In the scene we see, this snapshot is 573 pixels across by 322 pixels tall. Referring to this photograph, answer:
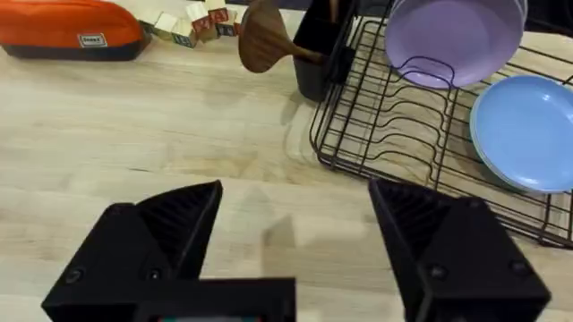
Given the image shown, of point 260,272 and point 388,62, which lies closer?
point 260,272

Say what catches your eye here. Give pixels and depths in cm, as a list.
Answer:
- purple plate (452, 37): 47.4 cm
- light blue plate (524, 130): 48.9 cm

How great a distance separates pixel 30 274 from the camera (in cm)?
43.6

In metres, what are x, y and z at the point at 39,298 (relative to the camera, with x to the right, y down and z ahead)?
(-0.328, 0.186, 0.427)

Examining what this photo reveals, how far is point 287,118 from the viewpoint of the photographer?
51.4cm

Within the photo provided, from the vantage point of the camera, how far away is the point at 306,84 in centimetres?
44.9

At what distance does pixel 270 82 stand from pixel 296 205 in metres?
0.205

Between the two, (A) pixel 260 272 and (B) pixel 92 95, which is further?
(B) pixel 92 95

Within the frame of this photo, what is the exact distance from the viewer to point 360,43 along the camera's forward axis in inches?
22.12

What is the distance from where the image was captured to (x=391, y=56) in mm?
515

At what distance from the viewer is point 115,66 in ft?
1.756

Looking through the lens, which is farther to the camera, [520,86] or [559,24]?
[559,24]

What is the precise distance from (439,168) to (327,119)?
184 millimetres

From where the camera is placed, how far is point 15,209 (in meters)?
0.462

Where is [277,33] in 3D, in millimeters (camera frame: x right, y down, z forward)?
(-12, -123, 327)

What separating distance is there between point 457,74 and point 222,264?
45.2 cm

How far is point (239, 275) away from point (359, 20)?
464mm

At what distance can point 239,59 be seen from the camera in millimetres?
545
